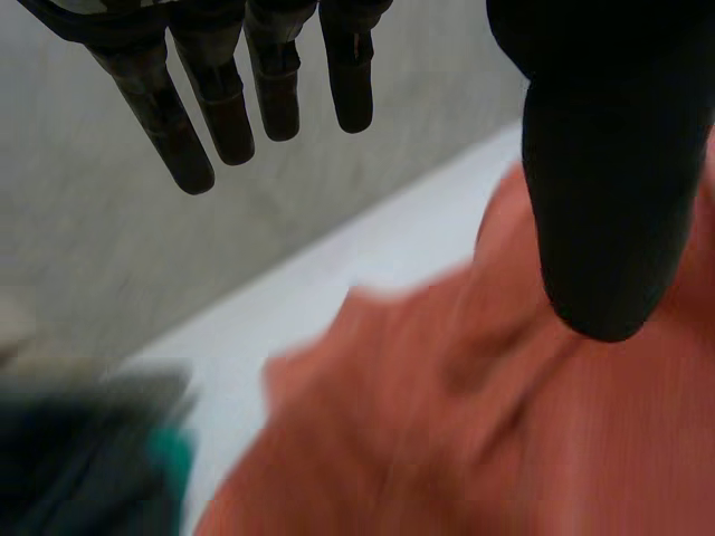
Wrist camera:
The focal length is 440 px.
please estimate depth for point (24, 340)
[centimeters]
Close to 59.0 cm.

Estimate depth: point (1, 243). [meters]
Its depth is about 0.564 m.

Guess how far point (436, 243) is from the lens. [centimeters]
51.9 cm.

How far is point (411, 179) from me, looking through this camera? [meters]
Around 0.857 m.

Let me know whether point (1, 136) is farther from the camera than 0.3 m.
yes

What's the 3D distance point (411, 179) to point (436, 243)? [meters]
The distance is about 0.369 m.

